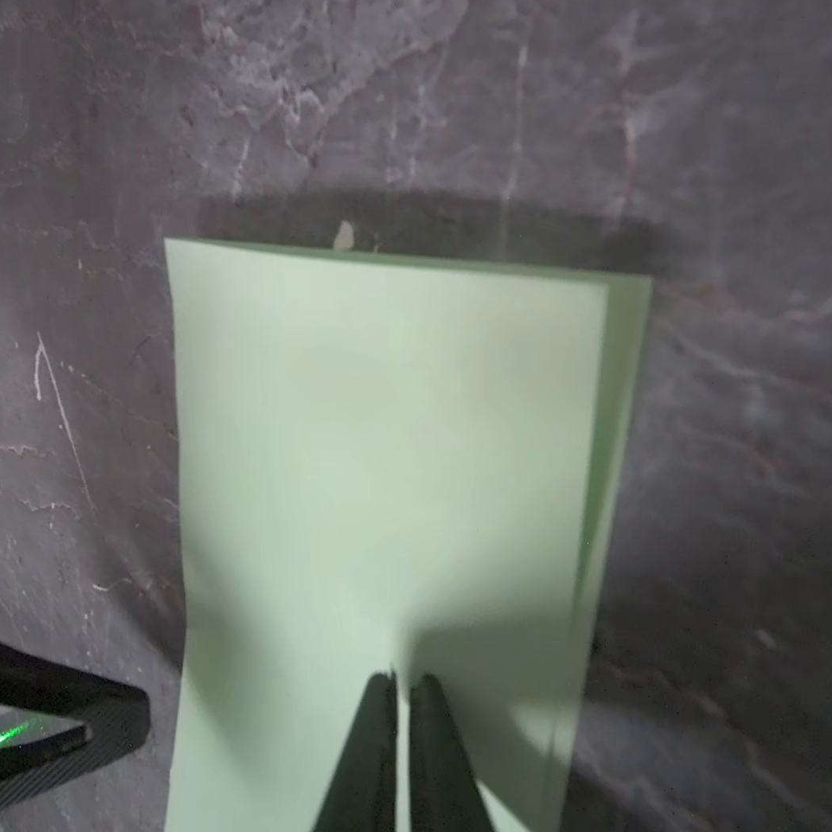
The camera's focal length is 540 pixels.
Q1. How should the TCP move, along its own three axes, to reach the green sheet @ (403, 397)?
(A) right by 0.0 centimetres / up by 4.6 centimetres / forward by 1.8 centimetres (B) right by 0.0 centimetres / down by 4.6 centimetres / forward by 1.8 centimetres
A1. (A) right by 0.0 centimetres / up by 4.6 centimetres / forward by 1.8 centimetres

